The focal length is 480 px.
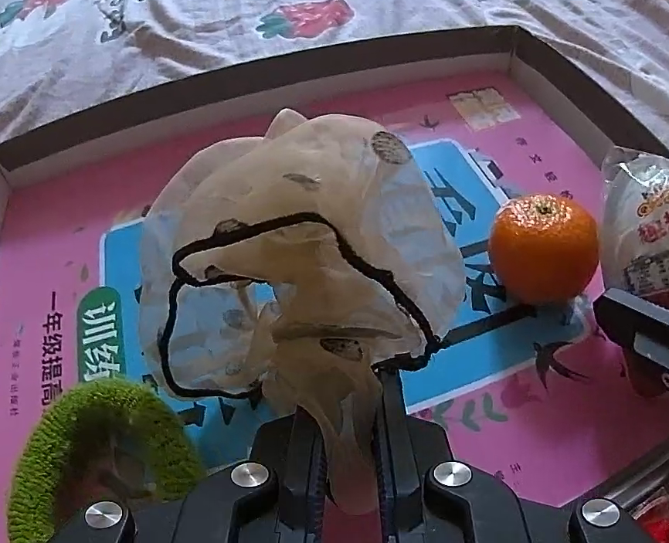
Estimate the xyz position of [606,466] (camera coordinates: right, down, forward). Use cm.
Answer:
(8.5, 6.2, 12.4)

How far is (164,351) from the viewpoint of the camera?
0.108 meters

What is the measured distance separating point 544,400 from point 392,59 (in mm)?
184

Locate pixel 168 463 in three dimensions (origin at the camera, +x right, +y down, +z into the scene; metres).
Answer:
(-0.046, 0.053, 0.118)

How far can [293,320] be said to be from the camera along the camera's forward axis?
0.321 ft

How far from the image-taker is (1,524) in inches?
4.56

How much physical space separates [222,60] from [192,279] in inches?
8.60

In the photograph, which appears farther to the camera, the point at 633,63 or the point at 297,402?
the point at 633,63

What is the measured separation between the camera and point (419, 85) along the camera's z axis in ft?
0.790

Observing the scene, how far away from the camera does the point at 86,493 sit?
4.89 inches

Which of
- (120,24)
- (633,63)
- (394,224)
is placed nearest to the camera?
(394,224)

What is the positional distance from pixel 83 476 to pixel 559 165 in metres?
0.230

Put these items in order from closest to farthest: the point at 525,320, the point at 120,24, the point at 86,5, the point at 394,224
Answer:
the point at 394,224 < the point at 525,320 < the point at 120,24 < the point at 86,5

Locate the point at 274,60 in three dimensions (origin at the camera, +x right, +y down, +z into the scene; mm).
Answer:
(-30, -104, 220)

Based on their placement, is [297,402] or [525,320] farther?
[525,320]

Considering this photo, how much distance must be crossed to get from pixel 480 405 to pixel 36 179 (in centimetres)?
22.9

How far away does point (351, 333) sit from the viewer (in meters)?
0.099

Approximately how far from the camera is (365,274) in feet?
0.305

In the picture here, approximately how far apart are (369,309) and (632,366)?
0.306 ft

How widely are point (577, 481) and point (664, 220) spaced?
0.083 meters

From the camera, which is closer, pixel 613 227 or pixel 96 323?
pixel 613 227

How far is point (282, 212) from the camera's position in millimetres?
88

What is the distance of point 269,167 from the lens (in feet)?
0.296
